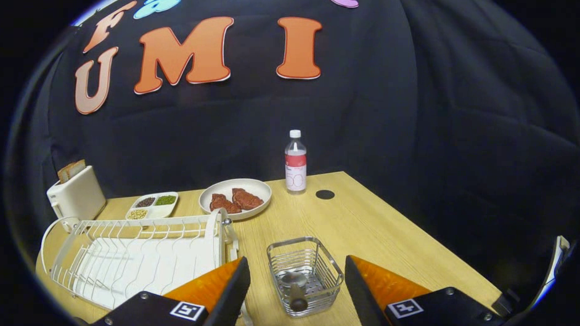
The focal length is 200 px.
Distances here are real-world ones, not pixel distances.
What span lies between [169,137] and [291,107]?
0.421m

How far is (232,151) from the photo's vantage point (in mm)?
645

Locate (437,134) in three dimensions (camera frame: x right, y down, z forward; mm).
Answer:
(551, -139, 608)

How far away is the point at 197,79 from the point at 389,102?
68.4 cm

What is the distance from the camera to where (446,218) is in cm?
58.2

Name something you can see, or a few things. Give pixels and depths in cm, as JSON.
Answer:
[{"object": "dish rack", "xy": [136, 250], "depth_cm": 28.5}, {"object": "basket", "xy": [305, 275], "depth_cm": 24.2}]

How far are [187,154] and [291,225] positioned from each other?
0.441 meters

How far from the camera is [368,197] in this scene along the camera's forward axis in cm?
49.9

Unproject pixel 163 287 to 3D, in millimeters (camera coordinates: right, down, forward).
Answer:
(-207, 220, 212)

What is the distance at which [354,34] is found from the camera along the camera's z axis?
0.596 meters

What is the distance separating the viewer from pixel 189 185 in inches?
25.31

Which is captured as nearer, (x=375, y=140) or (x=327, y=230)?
(x=327, y=230)

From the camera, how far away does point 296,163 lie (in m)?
0.504

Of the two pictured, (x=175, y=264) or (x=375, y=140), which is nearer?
(x=175, y=264)

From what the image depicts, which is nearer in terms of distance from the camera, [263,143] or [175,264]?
[175,264]

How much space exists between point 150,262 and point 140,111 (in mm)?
550

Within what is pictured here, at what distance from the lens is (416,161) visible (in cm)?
72.6

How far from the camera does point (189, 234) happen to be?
355 millimetres
